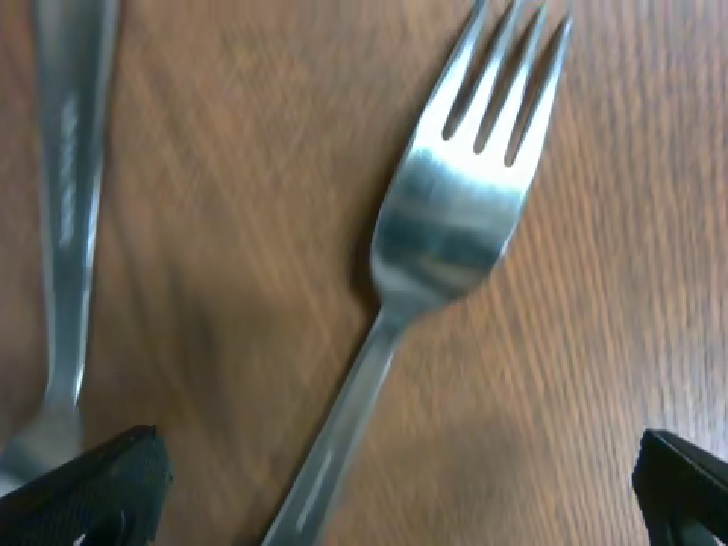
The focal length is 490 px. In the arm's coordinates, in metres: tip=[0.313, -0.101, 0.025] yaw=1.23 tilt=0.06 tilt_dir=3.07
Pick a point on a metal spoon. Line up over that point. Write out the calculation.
Metal spoon: at (69, 243)
Spot straight below the gripper: (398, 358)
Offset right in the image ≈ -0.079 m
Offset up in the image ≈ 0.030 m
Image right, in the arm's axes = (cos(yaw), sin(yaw)) = (cos(1.23), sin(1.23)) = (0.334, 0.942)
Image up, in the arm's axes = (-sin(yaw), cos(yaw)) = (-0.942, 0.334)
Move = offset right × image right + offset up × image up = -0.079 × (0.334, 0.942) + 0.030 × (-0.942, 0.334) = (-0.055, -0.064) m
New position = tip + move = (0.313, -0.101) + (-0.055, -0.064) = (0.258, -0.165) m
Distance to move = √((-0.055)² + (-0.064)²) = 0.084 m
Lined up before moving (within 0.02 m)? 0.084 ≥ 0.02, so no
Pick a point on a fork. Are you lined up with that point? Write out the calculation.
Fork: at (452, 207)
Spot straight below the gripper: (398, 358)
Offset right in the image ≈ 0.011 m
Offset up in the image ≈ 0.041 m
Image right, in the arm's axes = (cos(yaw), sin(yaw)) = (cos(1.23), sin(1.23)) = (0.334, 0.942)
Image up, in the arm's axes = (-sin(yaw), cos(yaw)) = (-0.942, 0.334)
Move = offset right × image right + offset up × image up = 0.011 × (0.334, 0.942) + 0.041 × (-0.942, 0.334) = (-0.035, 0.024) m
New position = tip + move = (0.313, -0.101) + (-0.035, 0.024) = (0.278, -0.077) m
Distance to move = √((-0.035)² + 0.024²) = 0.042 m
Lined up (within 0.02 m)? 0.042 ≥ 0.02, so no
